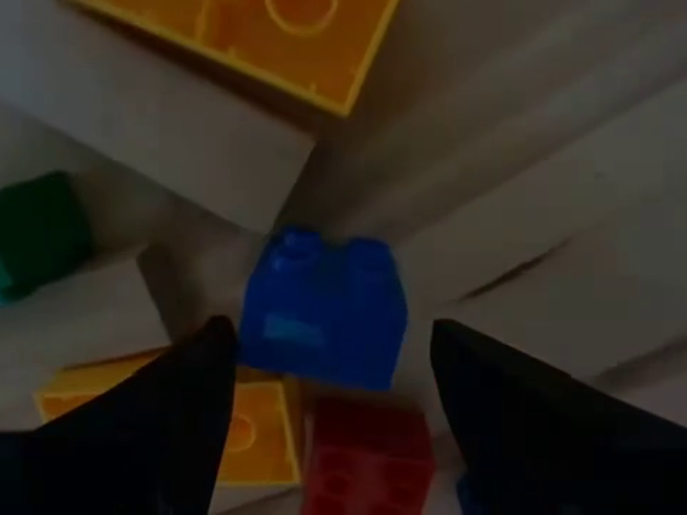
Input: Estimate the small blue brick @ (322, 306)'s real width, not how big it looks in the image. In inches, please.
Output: ~1.2 in
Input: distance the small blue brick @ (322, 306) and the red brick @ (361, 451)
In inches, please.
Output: ~2.0 in
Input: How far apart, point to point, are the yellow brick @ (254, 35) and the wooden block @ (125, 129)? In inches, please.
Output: ~1.4 in
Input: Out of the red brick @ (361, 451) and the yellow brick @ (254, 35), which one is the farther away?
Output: The red brick
